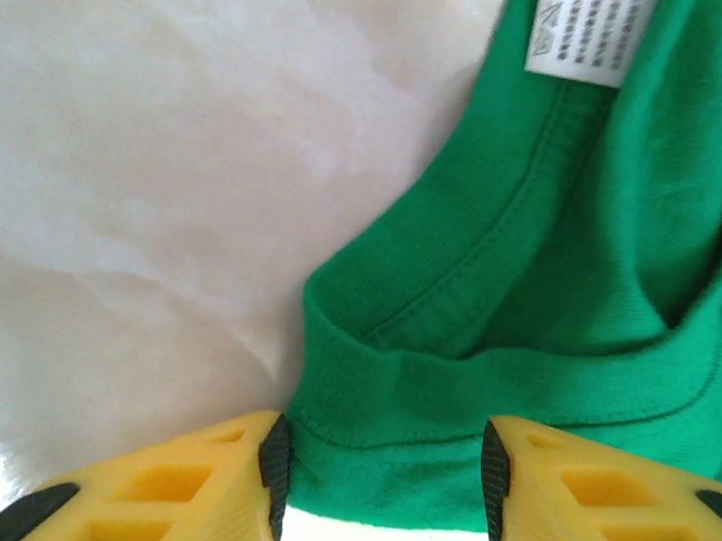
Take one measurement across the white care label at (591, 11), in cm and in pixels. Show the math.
True size ≈ 2.0 cm
Endpoints: (539, 0), (648, 23)
Size in the image = √((648 − 539)² + (23 − 0)²) = 111 px
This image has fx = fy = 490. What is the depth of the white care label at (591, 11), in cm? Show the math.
Depth = focal length × true size ÷ size in the image = 490 × 2.0 ÷ 111 = 8.8 cm
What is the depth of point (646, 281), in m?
0.09
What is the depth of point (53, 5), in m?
0.07
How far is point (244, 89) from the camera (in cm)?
8.2
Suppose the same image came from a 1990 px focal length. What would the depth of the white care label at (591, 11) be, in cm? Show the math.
Depth = focal length × true size ÷ size in the image = 1990 × 2.0 ÷ 111 = 35.9 cm
